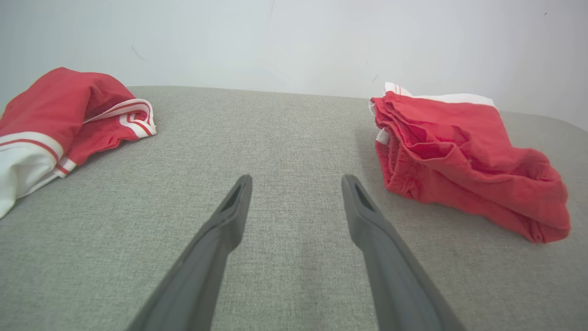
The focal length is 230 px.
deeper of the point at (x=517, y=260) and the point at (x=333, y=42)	The point at (x=333, y=42).
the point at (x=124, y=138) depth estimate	24 cm.
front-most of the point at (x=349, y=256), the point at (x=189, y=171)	The point at (x=349, y=256).
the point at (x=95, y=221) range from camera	17 cm.
